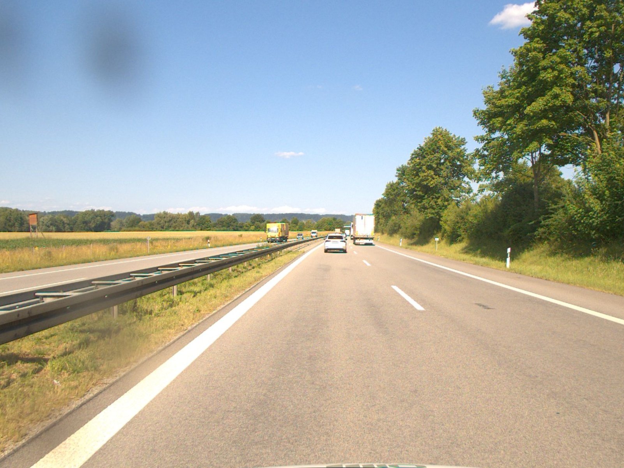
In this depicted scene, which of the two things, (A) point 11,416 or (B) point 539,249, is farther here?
(B) point 539,249

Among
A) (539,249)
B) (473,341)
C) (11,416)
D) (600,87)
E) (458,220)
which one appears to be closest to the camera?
(11,416)

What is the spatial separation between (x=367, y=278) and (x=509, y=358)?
13.8 metres

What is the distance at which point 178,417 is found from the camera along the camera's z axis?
530 centimetres

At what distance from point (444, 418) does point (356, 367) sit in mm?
2009

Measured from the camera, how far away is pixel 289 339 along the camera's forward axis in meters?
9.03

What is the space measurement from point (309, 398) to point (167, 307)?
6865mm

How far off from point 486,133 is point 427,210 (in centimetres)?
3325

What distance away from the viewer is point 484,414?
17.6 feet

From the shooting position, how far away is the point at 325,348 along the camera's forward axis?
8438 millimetres

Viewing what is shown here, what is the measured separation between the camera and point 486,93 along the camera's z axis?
38023 millimetres

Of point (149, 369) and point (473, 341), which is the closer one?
point (149, 369)

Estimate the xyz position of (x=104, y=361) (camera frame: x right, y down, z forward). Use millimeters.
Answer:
(-2340, 1372, 7257)

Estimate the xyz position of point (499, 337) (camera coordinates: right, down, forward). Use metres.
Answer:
(2.80, 1.48, 9.33)

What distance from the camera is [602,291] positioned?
1759 centimetres

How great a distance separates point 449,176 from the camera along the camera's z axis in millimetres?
76060

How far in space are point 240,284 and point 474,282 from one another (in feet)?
25.5

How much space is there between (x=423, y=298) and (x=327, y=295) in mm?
2357

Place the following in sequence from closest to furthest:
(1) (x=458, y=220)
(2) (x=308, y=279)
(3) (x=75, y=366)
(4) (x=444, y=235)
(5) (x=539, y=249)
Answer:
(3) (x=75, y=366) → (2) (x=308, y=279) → (5) (x=539, y=249) → (1) (x=458, y=220) → (4) (x=444, y=235)

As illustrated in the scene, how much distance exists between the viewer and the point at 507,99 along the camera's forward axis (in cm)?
3162

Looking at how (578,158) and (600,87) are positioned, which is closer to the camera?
(600,87)

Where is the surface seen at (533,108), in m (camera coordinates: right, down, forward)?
(10.23, -5.53, 28.60)

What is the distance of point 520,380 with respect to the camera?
6.52m
